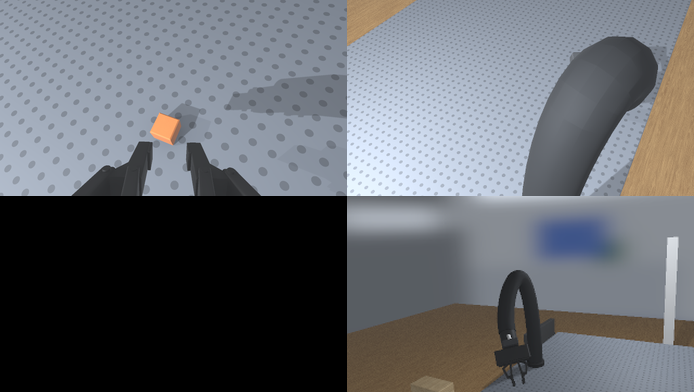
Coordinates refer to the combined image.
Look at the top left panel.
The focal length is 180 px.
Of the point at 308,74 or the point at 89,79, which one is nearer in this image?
the point at 308,74

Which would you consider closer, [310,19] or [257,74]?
[257,74]

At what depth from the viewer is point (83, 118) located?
258mm

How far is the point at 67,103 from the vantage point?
27.3 cm

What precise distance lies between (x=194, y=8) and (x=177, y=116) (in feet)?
0.726

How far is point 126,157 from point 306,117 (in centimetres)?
22.8

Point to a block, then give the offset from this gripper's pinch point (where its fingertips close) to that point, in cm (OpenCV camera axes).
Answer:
(166, 128), offset (-0.6, -0.6, 6.7)

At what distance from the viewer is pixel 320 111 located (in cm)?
22.2

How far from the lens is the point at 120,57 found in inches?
11.94

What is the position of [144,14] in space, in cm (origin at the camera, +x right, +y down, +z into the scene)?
(-5.7, -16.1, 34.8)

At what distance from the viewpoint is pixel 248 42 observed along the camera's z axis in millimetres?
286

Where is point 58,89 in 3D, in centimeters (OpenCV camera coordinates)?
(-18.4, -1.4, 28.8)

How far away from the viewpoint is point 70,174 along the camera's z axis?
0.731 ft

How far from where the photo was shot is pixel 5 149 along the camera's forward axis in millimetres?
250

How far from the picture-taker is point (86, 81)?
28.9cm

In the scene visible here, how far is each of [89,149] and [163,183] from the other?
108 mm

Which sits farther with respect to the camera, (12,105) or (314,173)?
(12,105)

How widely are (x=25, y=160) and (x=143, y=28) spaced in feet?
0.884
